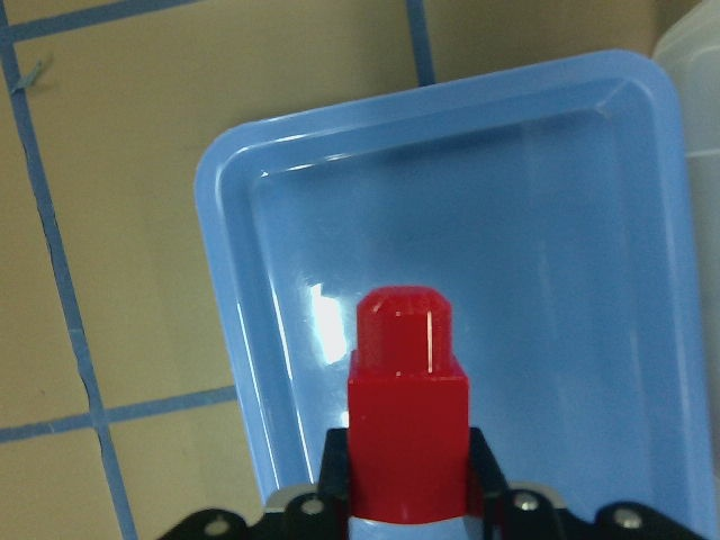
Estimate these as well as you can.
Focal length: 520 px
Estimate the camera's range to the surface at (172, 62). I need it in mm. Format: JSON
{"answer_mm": 308}
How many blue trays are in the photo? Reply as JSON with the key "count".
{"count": 1}
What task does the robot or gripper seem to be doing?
It seems to be moving a red block into or out of a blue tray.
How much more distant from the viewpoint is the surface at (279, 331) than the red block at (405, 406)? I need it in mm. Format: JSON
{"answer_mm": 191}
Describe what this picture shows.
A gripper holds a shiny red block over an empty blue tray, which sits on a tan surface marked with lines of blue tape.
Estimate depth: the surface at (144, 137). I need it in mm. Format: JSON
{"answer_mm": 313}
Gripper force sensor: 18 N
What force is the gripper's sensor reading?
18 N
